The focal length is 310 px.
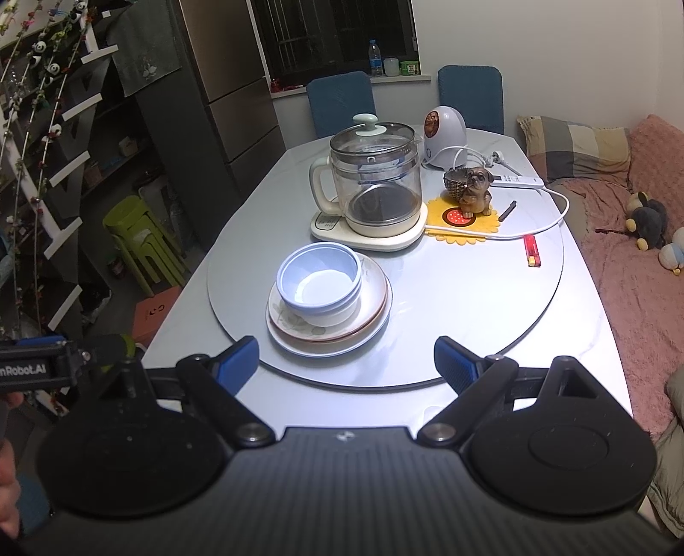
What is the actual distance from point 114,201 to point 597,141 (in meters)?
3.37

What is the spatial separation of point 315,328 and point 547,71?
1.84 metres

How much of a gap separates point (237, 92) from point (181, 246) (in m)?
1.19

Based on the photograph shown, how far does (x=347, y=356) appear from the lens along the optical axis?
45.5 centimetres

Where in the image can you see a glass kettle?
[376,180]

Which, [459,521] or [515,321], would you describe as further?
[515,321]

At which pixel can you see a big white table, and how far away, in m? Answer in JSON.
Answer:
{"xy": [577, 342], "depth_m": 0.400}

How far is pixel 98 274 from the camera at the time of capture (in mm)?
1720

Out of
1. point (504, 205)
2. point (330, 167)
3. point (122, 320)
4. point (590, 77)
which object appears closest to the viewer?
point (330, 167)

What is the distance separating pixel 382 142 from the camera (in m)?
0.49

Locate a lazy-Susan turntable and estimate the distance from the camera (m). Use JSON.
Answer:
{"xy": [470, 300], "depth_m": 0.487}

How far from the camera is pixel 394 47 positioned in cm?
150.0

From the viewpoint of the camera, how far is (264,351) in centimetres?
48.5

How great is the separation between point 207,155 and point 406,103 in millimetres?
1159

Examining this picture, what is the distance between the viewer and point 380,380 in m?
0.42

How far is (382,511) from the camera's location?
0.04 meters

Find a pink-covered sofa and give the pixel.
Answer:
(641,278)

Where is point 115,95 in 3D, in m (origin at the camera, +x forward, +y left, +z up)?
(1.619, 1.691, 1.220)

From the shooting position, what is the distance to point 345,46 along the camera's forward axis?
5.146 ft

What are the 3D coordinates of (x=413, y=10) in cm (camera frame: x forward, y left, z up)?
(128.9, -35.7, 136.3)

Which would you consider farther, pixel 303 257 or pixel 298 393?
pixel 303 257
